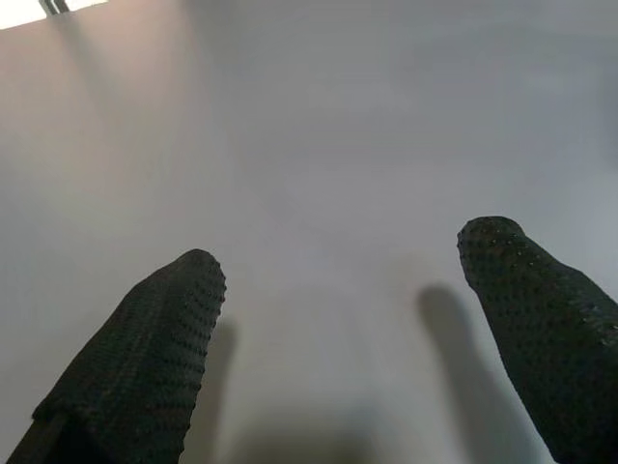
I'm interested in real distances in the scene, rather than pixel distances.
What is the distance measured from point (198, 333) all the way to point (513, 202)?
12.8 centimetres

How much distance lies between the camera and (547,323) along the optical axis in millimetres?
67

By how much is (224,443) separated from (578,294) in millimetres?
93

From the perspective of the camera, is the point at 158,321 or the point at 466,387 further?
the point at 466,387

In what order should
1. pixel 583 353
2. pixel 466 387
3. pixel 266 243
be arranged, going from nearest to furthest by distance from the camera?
pixel 583 353 → pixel 466 387 → pixel 266 243

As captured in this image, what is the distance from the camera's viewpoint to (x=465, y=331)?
0.119 metres

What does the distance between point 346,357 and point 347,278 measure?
0.029 m

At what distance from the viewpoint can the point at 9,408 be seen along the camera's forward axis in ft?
0.404

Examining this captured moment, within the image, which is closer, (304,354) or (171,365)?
(171,365)

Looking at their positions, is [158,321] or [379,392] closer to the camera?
[158,321]

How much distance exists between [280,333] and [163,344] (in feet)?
0.214

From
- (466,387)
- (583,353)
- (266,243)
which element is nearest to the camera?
(583,353)

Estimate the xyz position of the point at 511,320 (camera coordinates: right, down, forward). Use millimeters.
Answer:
(39, 17, 77)

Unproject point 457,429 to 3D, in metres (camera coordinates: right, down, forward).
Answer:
(0.037, 0.051, 0.100)

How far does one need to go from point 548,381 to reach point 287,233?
0.108m

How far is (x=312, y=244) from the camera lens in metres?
0.152

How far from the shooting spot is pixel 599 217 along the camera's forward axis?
0.142 metres

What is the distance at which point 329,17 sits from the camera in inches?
13.46

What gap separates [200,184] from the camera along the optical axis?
19.5 centimetres

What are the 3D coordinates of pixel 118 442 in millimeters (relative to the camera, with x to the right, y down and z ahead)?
(-28, 30, 56)

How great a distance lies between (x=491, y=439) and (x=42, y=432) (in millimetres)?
95

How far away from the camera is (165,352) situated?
66mm

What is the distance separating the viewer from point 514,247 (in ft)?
0.261
